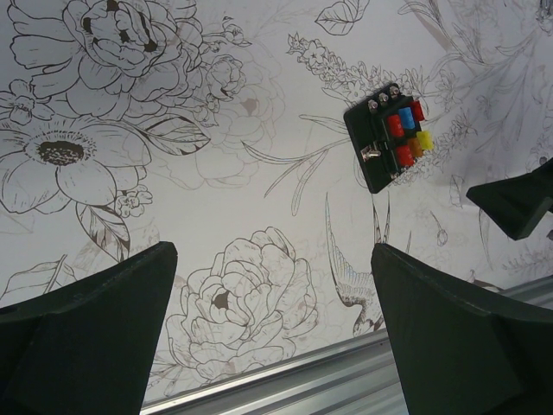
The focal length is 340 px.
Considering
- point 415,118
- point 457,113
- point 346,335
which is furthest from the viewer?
point 457,113

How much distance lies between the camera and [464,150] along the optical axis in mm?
400

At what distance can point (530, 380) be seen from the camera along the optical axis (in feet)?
0.199

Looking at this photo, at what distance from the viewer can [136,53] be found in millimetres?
212

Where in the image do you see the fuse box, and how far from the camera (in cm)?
(389, 143), 30.7 cm

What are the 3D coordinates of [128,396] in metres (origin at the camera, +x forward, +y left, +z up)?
(0.102, 0.045, -0.057)

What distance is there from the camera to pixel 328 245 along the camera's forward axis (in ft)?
1.045

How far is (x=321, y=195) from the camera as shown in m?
0.304

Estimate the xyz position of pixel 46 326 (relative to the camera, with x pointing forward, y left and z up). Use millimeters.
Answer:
(66, 45, -23)

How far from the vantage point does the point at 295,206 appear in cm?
29.2

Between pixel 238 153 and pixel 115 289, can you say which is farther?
pixel 238 153

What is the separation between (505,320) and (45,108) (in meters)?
0.234

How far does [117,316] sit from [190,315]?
175mm

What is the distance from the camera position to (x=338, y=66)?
28.9cm

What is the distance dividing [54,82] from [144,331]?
16.3 cm

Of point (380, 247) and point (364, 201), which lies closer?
point (380, 247)

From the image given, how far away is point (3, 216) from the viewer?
19.2 centimetres

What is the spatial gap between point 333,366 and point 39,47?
0.359 metres
